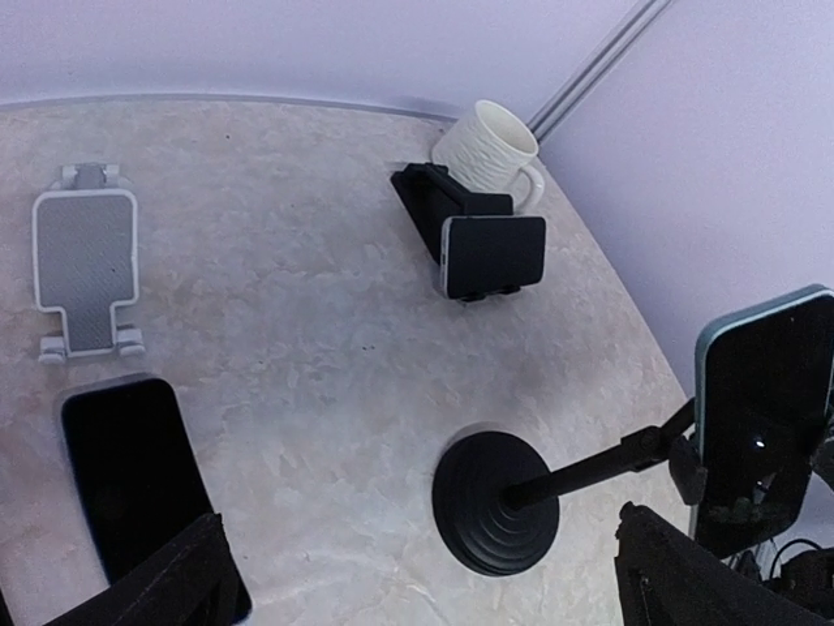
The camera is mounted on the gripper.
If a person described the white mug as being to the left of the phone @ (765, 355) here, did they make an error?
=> no
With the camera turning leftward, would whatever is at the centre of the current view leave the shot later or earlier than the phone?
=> later
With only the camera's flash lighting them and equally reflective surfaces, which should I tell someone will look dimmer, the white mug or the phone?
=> the white mug
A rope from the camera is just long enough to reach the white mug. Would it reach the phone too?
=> yes
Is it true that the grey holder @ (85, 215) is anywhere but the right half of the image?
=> yes
